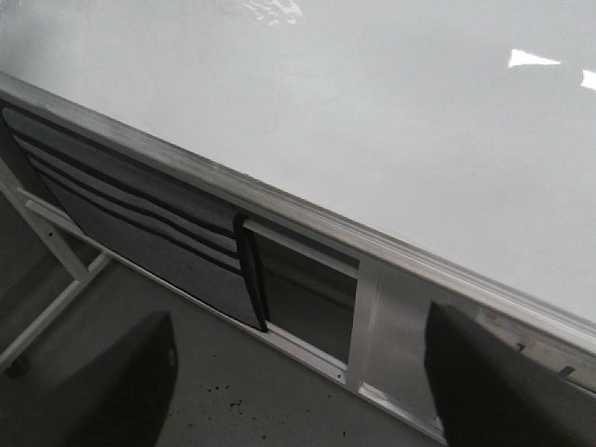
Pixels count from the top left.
pixel [256, 393] depth value:
109 centimeters
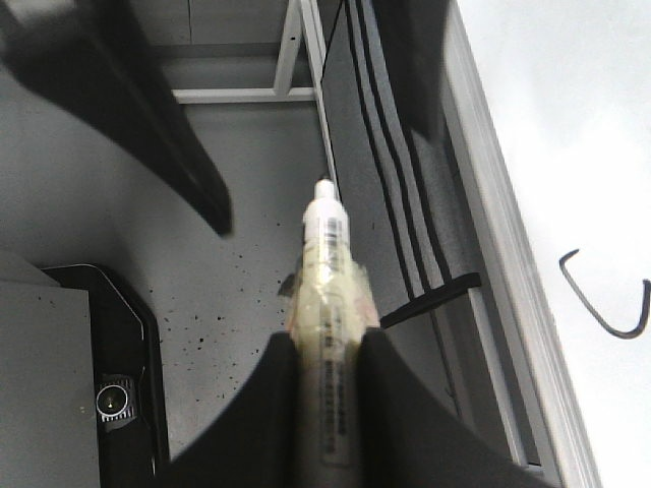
pixel [10, 110] depth value:
112 centimeters
